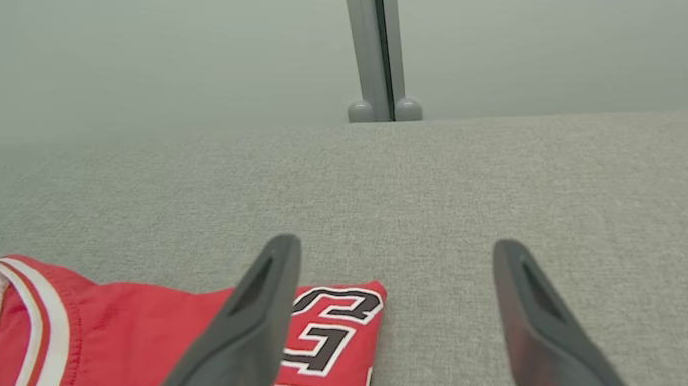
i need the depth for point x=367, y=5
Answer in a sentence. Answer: It's about 25.4 inches away.
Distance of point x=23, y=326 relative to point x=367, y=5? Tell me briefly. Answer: About 21.2 inches, straight-line.
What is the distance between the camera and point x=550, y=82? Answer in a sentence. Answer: The depth is 25.2 inches.
